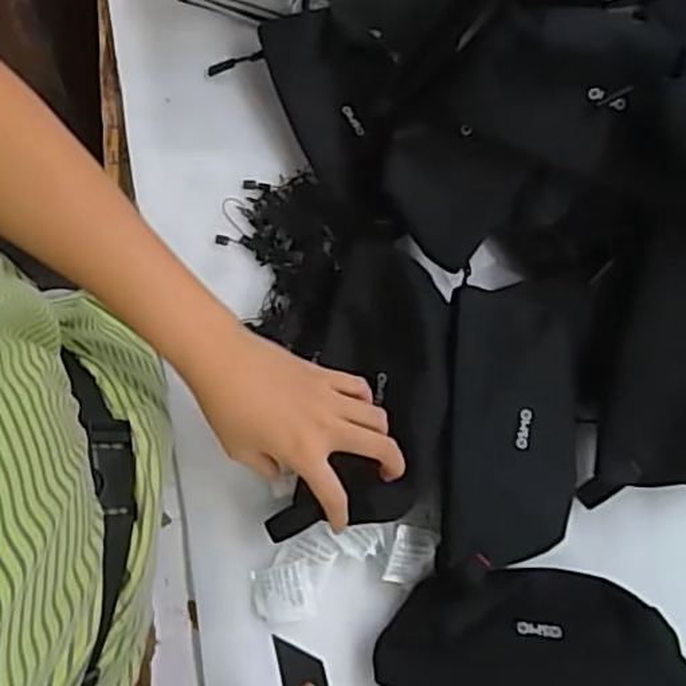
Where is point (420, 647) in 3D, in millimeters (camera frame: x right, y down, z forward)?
(48, 204, 507)

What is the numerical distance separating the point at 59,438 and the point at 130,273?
0.349ft

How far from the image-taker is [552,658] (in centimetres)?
49.1

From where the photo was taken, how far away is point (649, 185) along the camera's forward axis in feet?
1.799

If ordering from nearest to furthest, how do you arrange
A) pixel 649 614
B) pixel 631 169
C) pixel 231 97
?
pixel 649 614, pixel 631 169, pixel 231 97

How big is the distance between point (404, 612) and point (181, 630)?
0.157 m

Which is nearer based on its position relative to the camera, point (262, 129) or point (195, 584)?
point (195, 584)

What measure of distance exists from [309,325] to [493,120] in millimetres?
192

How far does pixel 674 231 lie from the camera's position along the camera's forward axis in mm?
557

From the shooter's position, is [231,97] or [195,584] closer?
[195,584]

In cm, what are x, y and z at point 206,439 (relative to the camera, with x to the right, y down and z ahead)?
(-10.3, 7.1, 53.8)

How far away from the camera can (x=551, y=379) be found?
53.6 cm

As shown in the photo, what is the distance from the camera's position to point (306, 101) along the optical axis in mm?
591

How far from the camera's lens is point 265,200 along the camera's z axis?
1.914ft

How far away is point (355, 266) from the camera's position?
0.554 metres

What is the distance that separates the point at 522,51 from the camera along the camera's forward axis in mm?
500

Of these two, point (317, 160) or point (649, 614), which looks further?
point (317, 160)

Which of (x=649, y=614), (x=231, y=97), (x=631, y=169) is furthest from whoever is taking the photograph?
(x=231, y=97)

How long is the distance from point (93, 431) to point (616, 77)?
400 millimetres

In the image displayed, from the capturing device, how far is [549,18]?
49.8cm

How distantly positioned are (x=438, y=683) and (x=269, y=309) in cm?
28.3

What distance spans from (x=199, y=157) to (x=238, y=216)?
0.202 ft

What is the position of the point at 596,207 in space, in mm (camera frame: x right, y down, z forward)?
(173, -95, 553)
